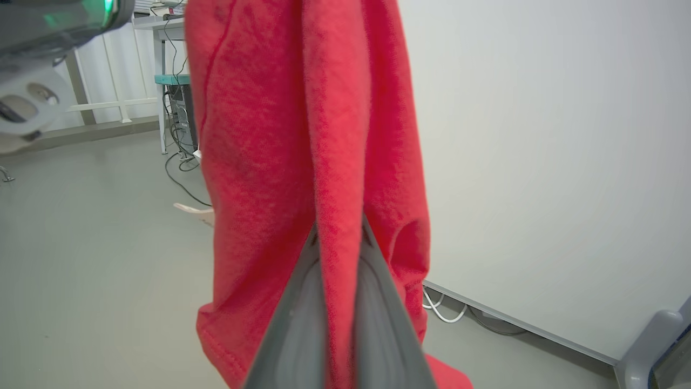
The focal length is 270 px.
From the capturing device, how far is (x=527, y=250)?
0.574 m

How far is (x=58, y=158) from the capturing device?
1558mm

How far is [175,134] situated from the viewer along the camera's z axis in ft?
5.648

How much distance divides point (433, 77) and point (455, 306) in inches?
25.15

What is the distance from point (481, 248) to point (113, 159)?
2.057m

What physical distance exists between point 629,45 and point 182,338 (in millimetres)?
1065

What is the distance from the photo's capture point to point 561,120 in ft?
1.534

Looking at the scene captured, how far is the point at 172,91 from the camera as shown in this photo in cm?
156.3

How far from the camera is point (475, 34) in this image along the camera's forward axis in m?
0.497

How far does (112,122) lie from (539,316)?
8.782ft

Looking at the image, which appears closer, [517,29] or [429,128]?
[517,29]

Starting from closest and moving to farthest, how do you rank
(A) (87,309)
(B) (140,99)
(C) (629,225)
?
(C) (629,225), (A) (87,309), (B) (140,99)

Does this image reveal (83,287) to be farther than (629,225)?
Yes

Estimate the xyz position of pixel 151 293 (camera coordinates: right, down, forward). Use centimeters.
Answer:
(-55.2, 29.2, 75.2)

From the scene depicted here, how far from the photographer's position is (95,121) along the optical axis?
1826 millimetres

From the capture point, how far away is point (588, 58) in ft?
1.376

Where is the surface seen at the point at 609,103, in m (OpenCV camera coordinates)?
(0.452, -0.151, 0.422)

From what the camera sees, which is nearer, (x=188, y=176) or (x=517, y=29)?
(x=517, y=29)

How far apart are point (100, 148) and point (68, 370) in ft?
5.738

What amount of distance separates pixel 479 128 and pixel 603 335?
52.8 cm

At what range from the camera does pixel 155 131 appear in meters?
2.167

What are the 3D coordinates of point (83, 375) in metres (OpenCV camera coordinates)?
(-0.565, 0.398, 0.539)

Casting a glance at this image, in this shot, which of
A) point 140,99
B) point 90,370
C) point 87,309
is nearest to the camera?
point 90,370
